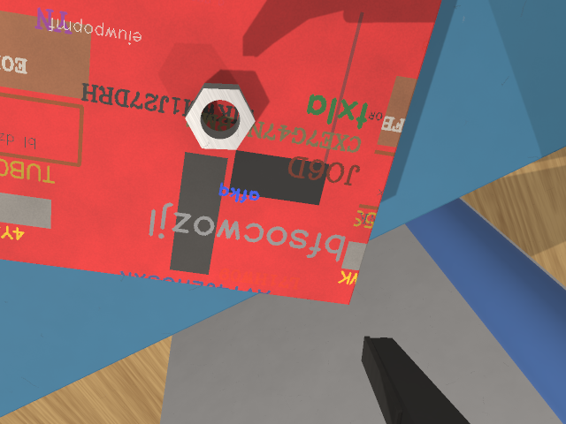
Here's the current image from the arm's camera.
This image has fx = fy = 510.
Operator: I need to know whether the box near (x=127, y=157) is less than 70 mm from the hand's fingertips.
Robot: nope
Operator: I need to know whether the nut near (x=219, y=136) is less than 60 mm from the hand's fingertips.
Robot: nope
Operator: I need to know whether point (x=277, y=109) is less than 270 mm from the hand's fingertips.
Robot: yep
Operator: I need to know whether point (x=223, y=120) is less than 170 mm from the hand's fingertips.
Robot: yep
